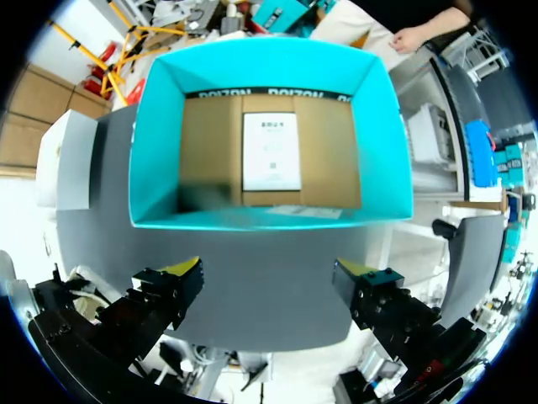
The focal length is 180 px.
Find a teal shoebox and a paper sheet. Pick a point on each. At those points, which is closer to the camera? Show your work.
Teal shoebox: pixel (155, 151), depth ≈ 24.9 cm
Paper sheet: pixel (271, 151), depth ≈ 34.5 cm
Comparison: 24.9 < 34.5
Closer to the camera: teal shoebox
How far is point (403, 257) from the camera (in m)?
0.350
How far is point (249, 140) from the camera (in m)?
0.344
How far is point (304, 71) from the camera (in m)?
0.265
